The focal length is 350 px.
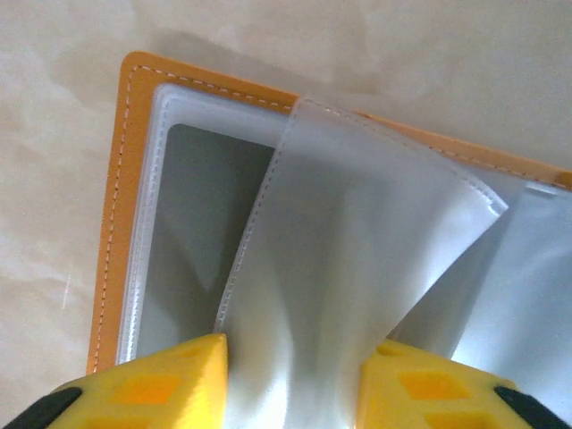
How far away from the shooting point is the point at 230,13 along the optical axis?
85 mm

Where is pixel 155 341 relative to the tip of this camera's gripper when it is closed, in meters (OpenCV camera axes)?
(-0.038, 0.000, 0.007)

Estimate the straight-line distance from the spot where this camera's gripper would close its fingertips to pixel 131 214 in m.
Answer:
0.055

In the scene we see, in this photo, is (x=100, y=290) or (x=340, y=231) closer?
(x=340, y=231)

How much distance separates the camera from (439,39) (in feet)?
0.260

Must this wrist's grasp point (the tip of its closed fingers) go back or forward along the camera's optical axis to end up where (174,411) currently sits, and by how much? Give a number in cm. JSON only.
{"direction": "back", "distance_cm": 3.7}

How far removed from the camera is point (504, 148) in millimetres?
82

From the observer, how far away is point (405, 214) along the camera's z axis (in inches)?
2.82

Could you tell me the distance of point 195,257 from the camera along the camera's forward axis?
0.092 m

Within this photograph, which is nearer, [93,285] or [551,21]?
[551,21]

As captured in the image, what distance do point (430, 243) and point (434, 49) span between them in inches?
1.77

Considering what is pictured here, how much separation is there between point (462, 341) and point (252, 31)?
95 mm

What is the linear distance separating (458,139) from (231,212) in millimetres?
58

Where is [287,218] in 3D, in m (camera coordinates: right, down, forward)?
(0.000, 0.000, 0.080)

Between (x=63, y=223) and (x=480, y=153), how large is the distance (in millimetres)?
115

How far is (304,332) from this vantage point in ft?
0.268

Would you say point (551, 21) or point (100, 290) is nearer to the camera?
point (551, 21)

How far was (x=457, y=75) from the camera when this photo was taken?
0.263 feet

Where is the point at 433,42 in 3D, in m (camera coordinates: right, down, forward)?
(0.034, -0.040, 0.079)

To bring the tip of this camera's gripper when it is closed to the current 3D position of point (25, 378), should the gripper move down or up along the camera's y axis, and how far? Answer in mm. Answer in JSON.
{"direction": "down", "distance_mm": 19}

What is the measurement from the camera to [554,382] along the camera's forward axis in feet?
0.298

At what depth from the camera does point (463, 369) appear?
0.230ft

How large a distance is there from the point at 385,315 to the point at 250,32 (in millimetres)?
73

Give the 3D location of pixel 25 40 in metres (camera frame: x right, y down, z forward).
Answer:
(-0.070, -0.048, 0.094)

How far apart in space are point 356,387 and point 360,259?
1.16 inches
